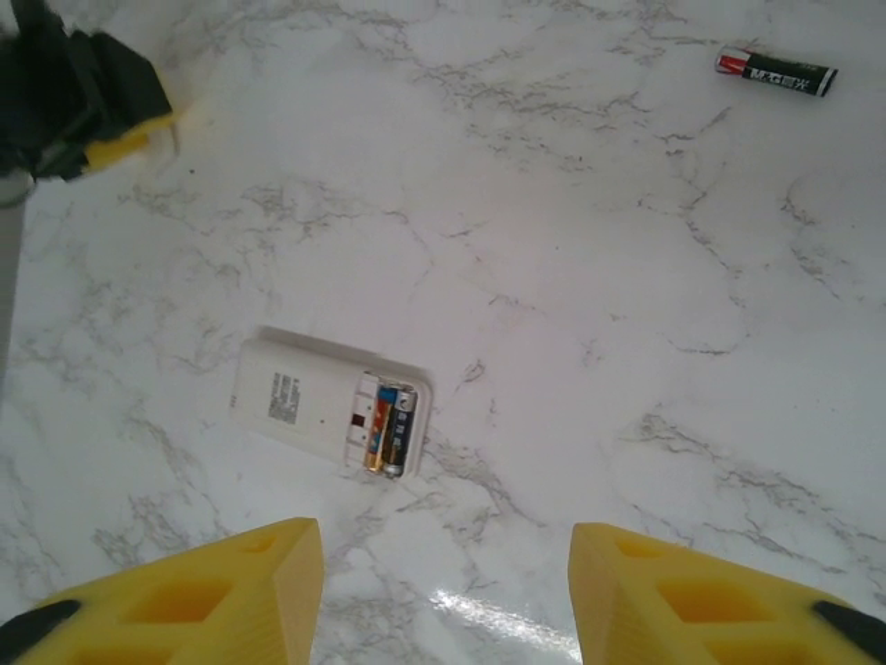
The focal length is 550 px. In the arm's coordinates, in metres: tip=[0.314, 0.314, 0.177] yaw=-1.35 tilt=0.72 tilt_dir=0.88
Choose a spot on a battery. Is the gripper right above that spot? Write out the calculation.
Battery: at (800, 76)
Where the gripper would land: (625, 460)
Error right in the image ≈ 0.072 m
Error up in the image ≈ 0.147 m
Image right, in the arm's axes = (cos(yaw), sin(yaw)) = (cos(-1.35), sin(-1.35)) = (0.219, -0.976)
Image up, in the arm's axes = (-sin(yaw), cos(yaw)) = (0.976, 0.219)
Move = error right × image right + error up × image up = 0.072 × (0.219, -0.976) + 0.147 × (0.976, 0.219) = (0.159, -0.038) m
New position = tip + move = (0.314, 0.314) + (0.159, -0.038) = (0.473, 0.276) m
Length of the move = √(0.159² + (-0.038)²) = 0.163 m
Lined up (within 0.02 m)? 0.163 ≥ 0.02, so no
